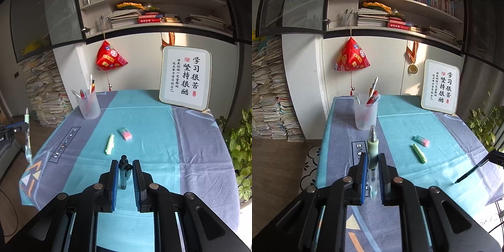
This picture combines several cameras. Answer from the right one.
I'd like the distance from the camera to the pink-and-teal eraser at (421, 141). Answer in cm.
33.8 cm
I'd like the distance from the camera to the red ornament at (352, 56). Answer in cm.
49.1 cm
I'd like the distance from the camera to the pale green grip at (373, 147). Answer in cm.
12.2 cm
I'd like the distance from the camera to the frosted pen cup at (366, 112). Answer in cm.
33.3 cm
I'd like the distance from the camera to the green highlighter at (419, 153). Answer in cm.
30.1 cm
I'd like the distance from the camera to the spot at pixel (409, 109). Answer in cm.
49.1 cm
